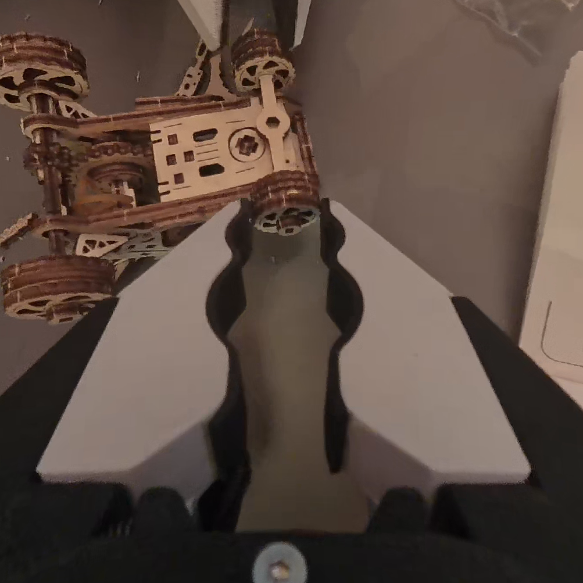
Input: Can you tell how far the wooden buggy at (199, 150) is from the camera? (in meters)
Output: ~0.156 m.
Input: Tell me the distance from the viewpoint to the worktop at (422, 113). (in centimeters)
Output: ~15.9 cm.
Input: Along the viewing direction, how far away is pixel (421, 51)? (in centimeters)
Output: ~15.9 cm.
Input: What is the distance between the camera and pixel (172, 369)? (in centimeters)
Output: ~7.9 cm.
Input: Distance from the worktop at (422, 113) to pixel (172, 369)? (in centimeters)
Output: ~12.8 cm.
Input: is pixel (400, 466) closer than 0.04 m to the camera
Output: No.
